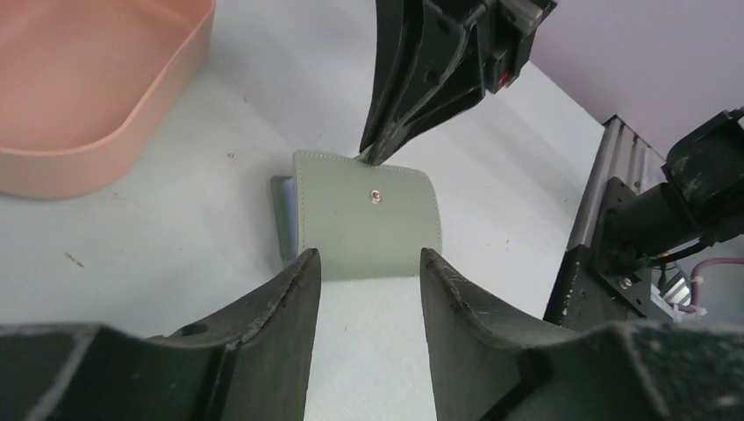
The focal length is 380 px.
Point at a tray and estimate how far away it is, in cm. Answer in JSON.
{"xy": [102, 60], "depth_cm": 23.9}
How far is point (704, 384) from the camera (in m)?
0.031
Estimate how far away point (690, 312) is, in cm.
39.5
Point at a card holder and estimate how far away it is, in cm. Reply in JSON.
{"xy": [354, 208], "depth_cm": 22.6}
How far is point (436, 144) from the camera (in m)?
0.360
